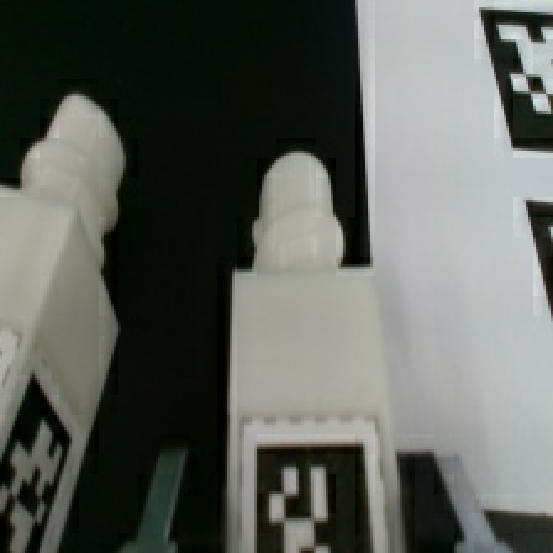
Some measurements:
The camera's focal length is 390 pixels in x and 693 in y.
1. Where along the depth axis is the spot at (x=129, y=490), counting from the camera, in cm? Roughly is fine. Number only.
10
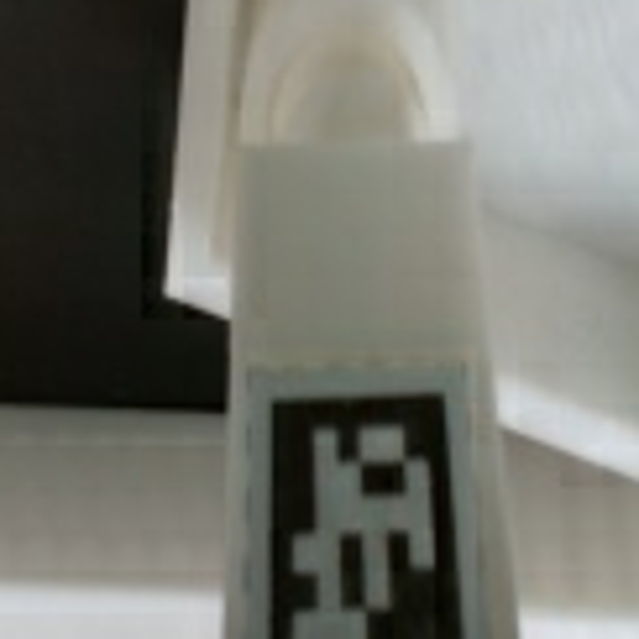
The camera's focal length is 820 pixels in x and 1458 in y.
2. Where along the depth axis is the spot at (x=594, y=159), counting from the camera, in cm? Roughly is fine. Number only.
16
